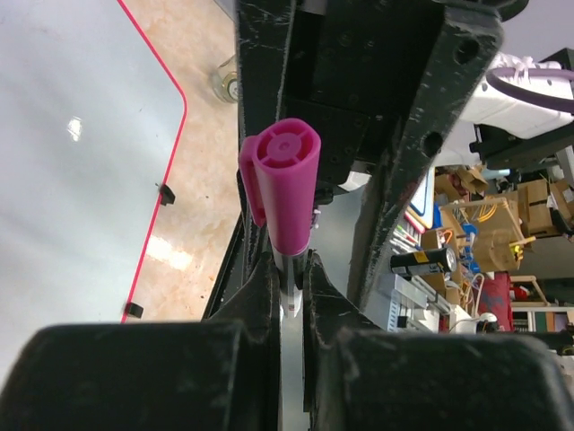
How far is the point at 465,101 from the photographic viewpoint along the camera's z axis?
12.7 cm

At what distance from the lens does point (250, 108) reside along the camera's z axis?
135mm

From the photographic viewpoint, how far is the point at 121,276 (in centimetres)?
39.8

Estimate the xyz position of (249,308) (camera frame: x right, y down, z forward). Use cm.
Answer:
(-1.0, 2.3, 8.7)

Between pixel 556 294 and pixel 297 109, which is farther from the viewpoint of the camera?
pixel 556 294

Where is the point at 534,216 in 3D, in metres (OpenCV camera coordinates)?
(2.577, 0.008, 3.684)

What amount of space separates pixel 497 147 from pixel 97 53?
1.497 ft

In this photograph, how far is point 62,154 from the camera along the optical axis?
12.21 inches

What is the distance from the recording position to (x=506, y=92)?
31.0 centimetres

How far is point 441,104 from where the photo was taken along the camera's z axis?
12.8 centimetres

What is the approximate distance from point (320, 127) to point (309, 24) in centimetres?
4.5

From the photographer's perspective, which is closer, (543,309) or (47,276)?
(47,276)

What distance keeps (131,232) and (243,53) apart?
0.345 m

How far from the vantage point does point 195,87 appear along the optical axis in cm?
56.6

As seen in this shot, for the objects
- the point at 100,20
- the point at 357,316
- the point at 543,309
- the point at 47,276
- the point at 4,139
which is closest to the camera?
the point at 357,316

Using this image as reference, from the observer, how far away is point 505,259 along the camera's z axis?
279.6cm

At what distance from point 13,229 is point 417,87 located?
0.991 feet
